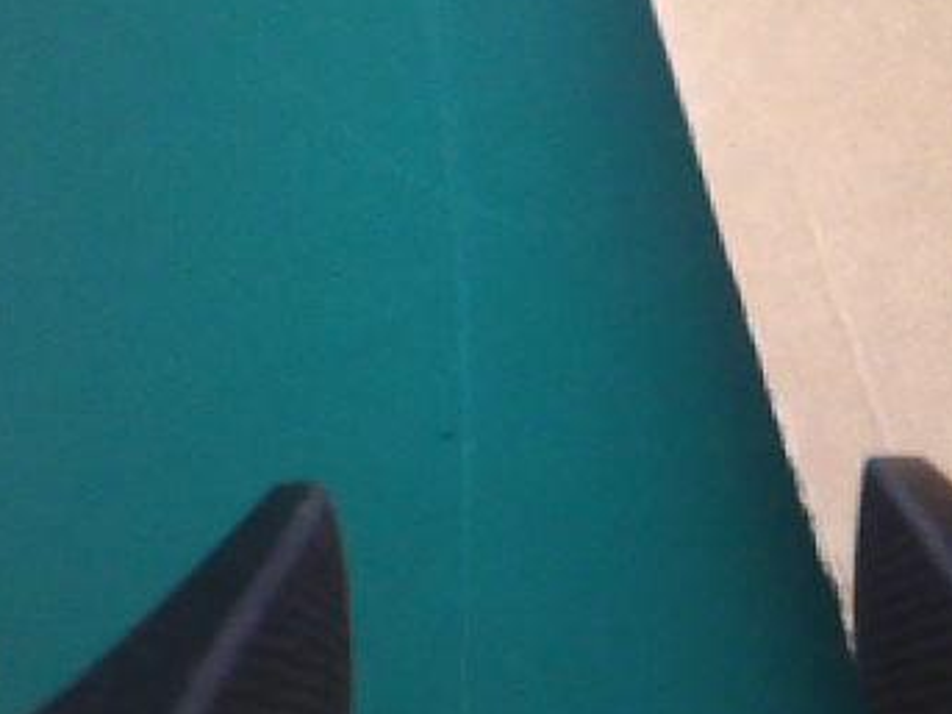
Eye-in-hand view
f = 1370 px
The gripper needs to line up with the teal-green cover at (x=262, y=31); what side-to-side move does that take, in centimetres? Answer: About 9.6 cm left.
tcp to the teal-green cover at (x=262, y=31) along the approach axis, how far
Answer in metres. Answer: About 0.313 m, forward only.
